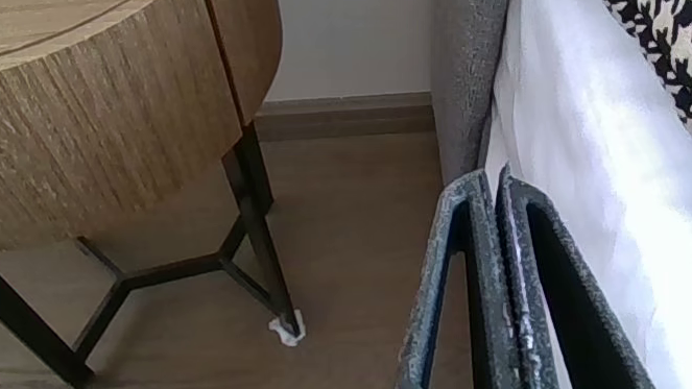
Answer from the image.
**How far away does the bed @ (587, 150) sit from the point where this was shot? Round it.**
The bed @ (587, 150) lies at roughly 34 cm from the camera.

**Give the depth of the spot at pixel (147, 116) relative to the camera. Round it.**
In camera coordinates, the spot at pixel (147, 116) has a depth of 44 cm.

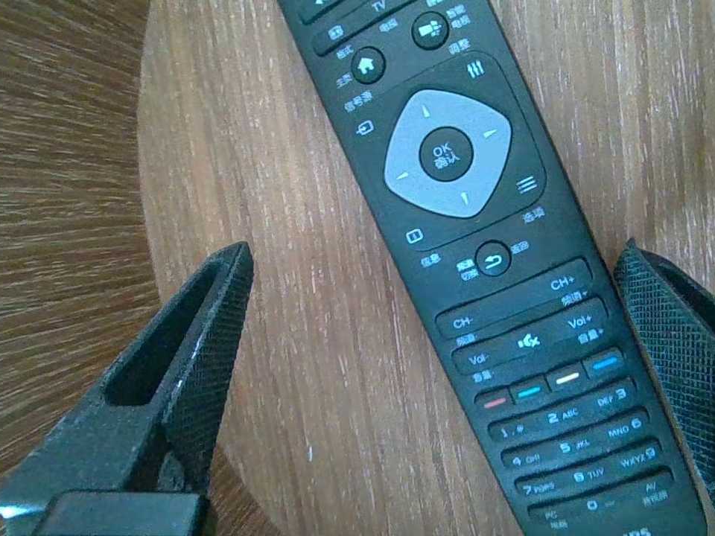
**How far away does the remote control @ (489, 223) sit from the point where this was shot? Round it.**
The remote control @ (489, 223) lies at roughly 12 cm from the camera.

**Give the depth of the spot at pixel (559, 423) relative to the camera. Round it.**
In camera coordinates, the spot at pixel (559, 423) has a depth of 12 cm.

